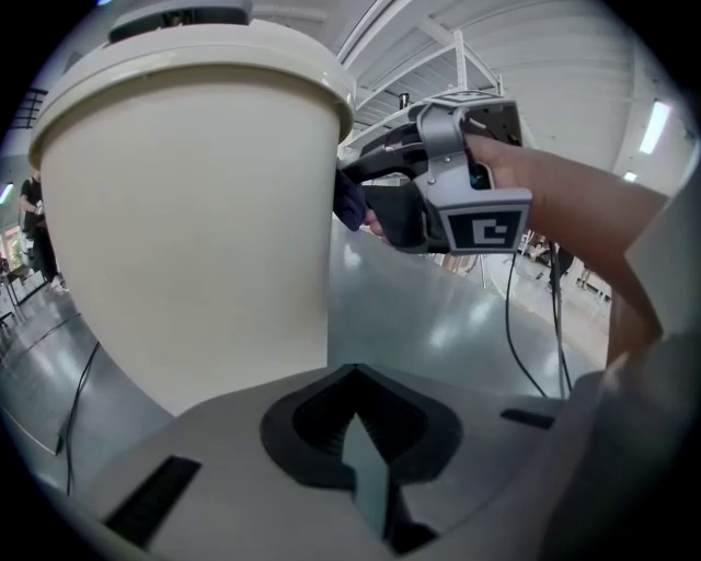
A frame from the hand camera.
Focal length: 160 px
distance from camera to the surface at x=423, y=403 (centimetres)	6.2
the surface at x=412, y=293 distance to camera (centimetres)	65.0
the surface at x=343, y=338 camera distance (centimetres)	41.9
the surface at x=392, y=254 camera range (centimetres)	110.3
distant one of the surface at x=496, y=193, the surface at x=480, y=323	surface at x=480, y=323
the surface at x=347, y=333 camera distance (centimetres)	43.5
